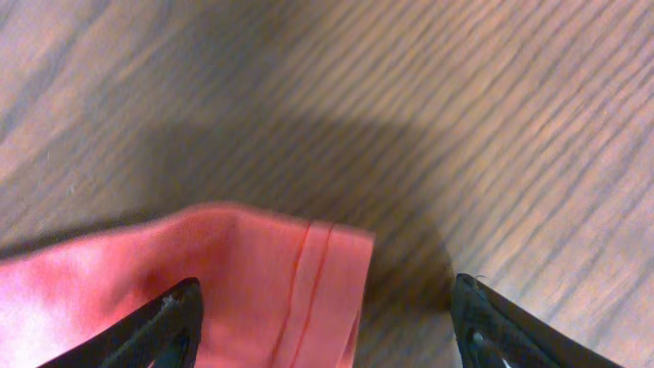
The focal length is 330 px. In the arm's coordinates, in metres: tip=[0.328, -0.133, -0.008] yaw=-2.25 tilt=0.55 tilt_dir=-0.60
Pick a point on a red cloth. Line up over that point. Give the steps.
Red cloth: at (278, 266)
Spot straight below the gripper: (323, 303)
Gap right in the image ~ -0.013 m
Gap up in the image ~ 0.010 m
Image right, in the arm's axes = (cos(yaw), sin(yaw)) = (cos(-2.25), sin(-2.25)) = (-0.628, -0.778)
Image up, in the arm's axes = (-sin(yaw), cos(yaw)) = (0.778, -0.628)
Move = gap right * image right + gap up * image up = -0.013 * (-0.628, -0.778) + 0.010 * (0.778, -0.628) = (0.016, 0.004) m
Goal = tip + move = (0.328, -0.133) + (0.016, 0.004) = (0.344, -0.129) m
Distance to move = sqrt(0.016**2 + 0.004**2) = 0.016 m
Lined up already (within 0.02 m)? 0.016 < 0.02, so yes
